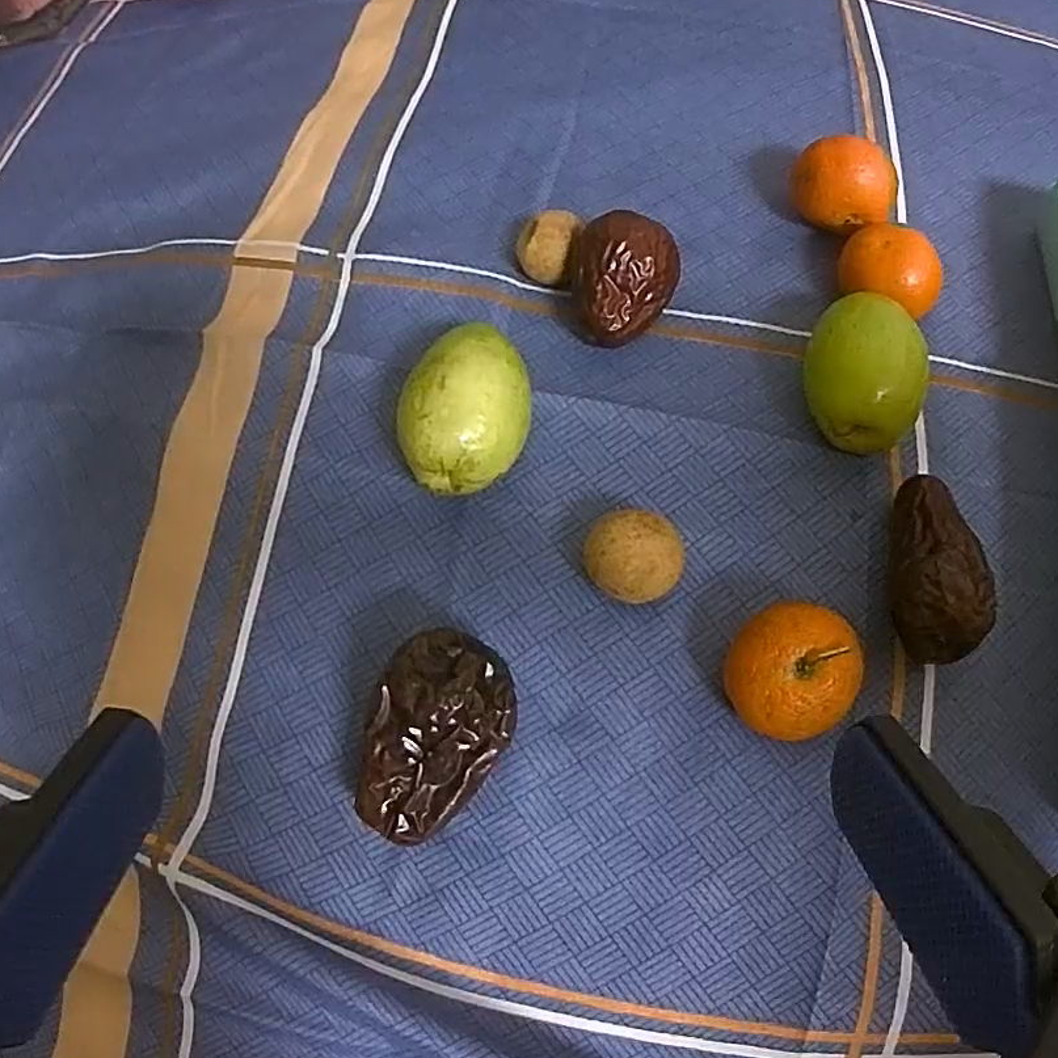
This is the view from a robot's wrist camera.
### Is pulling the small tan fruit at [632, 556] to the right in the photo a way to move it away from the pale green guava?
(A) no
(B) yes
(B) yes

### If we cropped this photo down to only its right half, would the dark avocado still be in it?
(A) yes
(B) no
(A) yes

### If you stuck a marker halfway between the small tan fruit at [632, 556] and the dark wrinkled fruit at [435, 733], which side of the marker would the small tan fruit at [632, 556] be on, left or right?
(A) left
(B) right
(B) right

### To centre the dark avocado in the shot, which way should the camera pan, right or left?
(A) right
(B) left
(A) right

